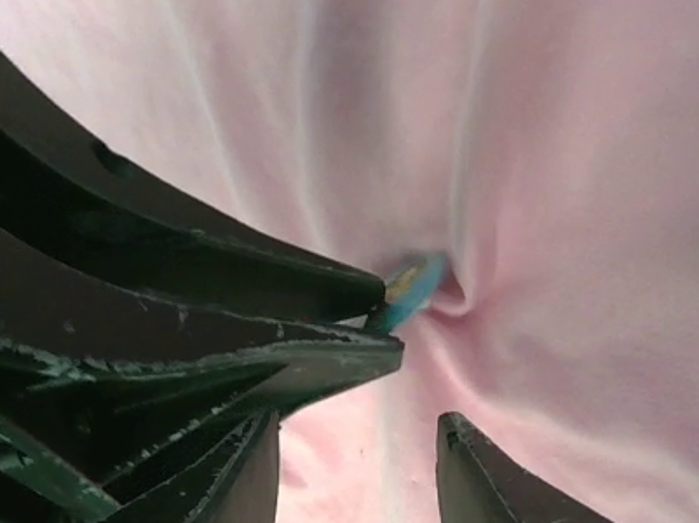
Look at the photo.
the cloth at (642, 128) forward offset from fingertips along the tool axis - 0.052 m.
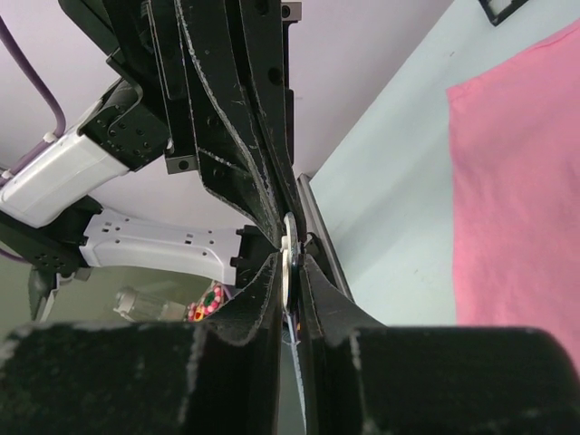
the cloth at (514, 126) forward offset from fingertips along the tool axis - 0.233 m.
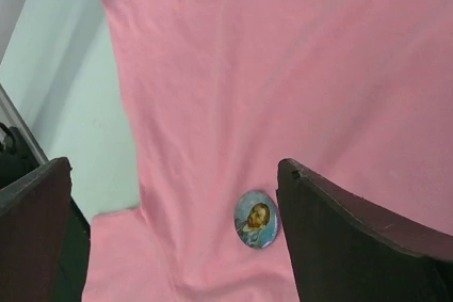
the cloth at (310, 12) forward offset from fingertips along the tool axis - 0.186 m.
